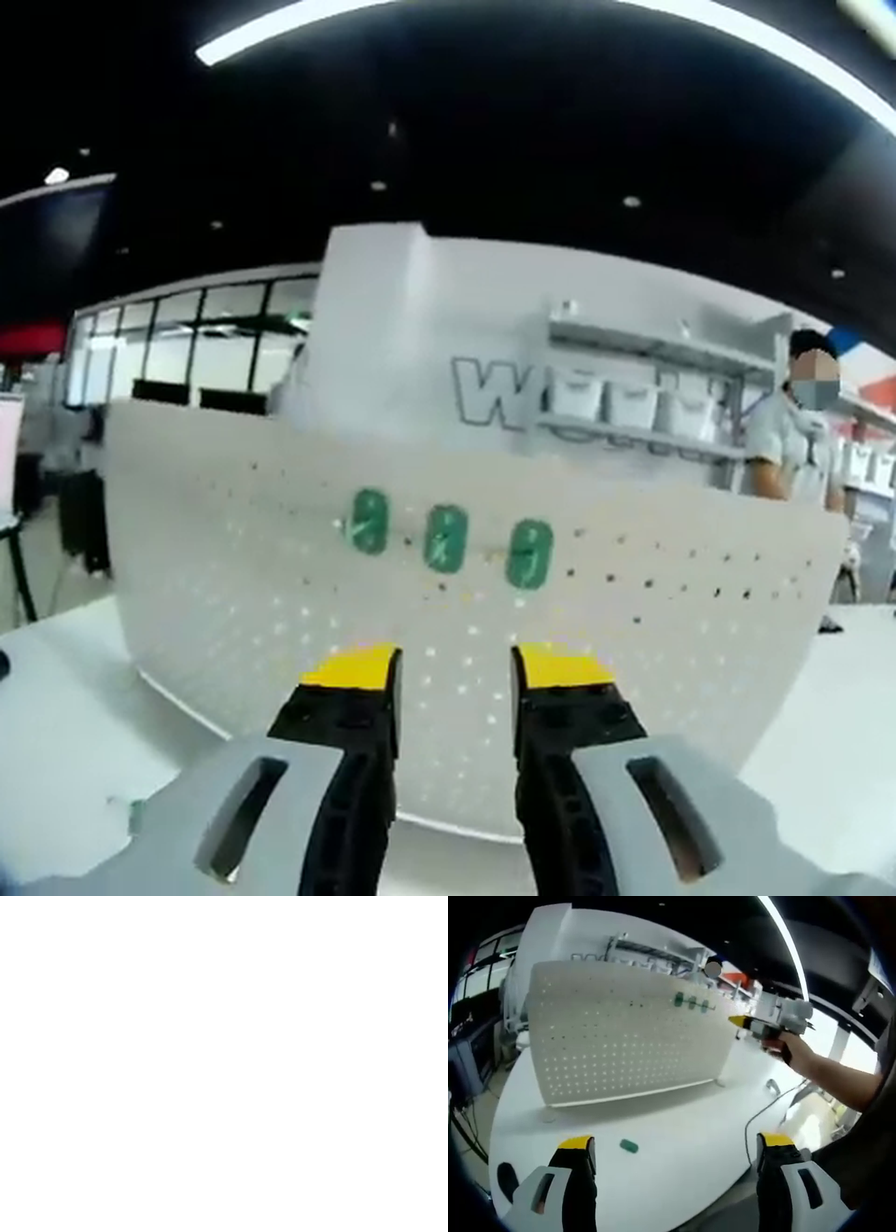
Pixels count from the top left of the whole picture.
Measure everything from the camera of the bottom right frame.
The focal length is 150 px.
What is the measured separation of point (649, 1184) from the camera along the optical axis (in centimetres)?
23.4

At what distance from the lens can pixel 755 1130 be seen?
443 millimetres

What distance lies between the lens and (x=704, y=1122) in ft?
1.444

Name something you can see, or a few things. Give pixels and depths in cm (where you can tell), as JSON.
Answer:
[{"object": "white pegboard", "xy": [616, 1036], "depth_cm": 33.5}, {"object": "round white table", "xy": [679, 1120], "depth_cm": 42.7}, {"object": "loose green hook", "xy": [630, 1146], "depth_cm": 29.9}, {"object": "grey cable", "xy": [775, 1098]}]

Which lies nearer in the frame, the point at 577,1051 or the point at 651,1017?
the point at 577,1051

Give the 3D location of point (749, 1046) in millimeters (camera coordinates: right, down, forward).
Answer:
(977, -272, 1740)

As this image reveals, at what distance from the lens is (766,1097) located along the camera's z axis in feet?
2.186

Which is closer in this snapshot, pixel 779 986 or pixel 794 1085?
pixel 794 1085

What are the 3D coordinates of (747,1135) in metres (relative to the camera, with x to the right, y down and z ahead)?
(0.246, 0.227, 0.418)

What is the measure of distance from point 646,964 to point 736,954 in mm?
2467

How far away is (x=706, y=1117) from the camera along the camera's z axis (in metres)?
0.460

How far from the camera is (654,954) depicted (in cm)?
217.7

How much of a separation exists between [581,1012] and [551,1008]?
0.238 feet

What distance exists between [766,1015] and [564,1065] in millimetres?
5787

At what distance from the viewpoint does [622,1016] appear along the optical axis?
31.9cm

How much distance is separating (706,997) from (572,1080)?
1.475 feet

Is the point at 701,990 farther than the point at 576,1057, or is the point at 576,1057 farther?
the point at 701,990

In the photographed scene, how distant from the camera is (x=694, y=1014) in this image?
0.429 meters
